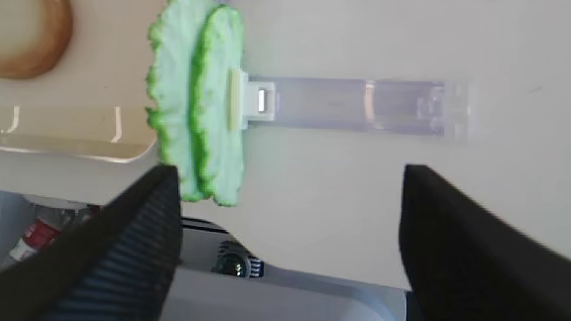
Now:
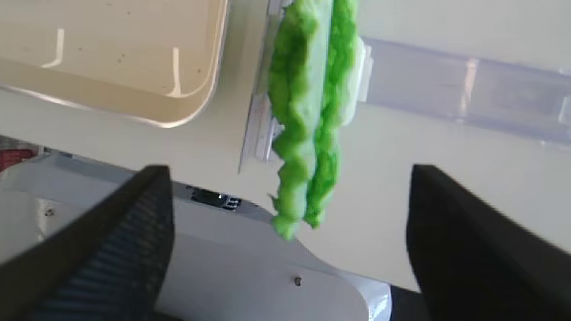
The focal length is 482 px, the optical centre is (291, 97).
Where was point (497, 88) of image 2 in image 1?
[369, 99]
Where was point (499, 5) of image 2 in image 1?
[358, 38]
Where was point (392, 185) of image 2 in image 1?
[307, 189]
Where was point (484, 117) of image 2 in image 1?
[364, 123]
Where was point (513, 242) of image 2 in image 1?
on the gripper
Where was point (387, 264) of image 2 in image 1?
[313, 257]
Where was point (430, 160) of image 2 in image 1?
[332, 164]
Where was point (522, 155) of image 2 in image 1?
[399, 148]
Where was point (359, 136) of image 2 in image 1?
[276, 153]
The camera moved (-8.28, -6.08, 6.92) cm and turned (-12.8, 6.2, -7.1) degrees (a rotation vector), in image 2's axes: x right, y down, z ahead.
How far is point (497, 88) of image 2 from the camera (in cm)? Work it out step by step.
Same point in image 1: (369, 99)
Lens distortion: small
Corrected for the turn = (369, 99) rotated by (12.8, -6.2, 7.1) degrees = (323, -3)
Parallax in x = 323 - 497 = -174 px
Pixels from centre = 323 - 291 = 32 px
Depth = (focal length * move right - pixels from centre * move ahead) / parallax = (482 * (-8.28) - 32 * 6.92) / (-174) = (-3990.96 - 221.44) / (-174) = -4212.4 / (-174) = 24.2 cm
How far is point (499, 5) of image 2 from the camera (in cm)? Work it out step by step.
Same point in image 1: (358, 38)
Lens distortion: small
Corrected for the turn = (358, 38) rotated by (12.8, -6.2, 7.1) degrees = (321, -69)
Parallax in x = 321 - 499 = -178 px
Pixels from centre = 321 - 291 = 30 px
Depth = (focal length * move right - pixels from centre * move ahead) / parallax = (482 * (-8.28) - 30 * 6.92) / (-178) = (-3990.96 - 207.6) / (-178) = -4198.56 / (-178) = 23.6 cm
